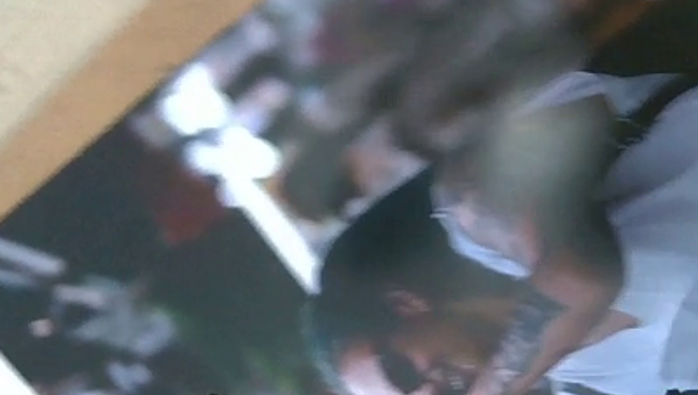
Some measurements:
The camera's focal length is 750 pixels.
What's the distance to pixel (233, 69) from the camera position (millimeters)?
163 millimeters
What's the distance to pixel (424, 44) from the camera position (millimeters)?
143 millimeters
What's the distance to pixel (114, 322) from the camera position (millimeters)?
210 millimeters
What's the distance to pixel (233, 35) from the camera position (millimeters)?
160 millimeters
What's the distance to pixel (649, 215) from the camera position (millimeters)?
135 millimeters
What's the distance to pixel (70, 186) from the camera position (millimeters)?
196 millimeters
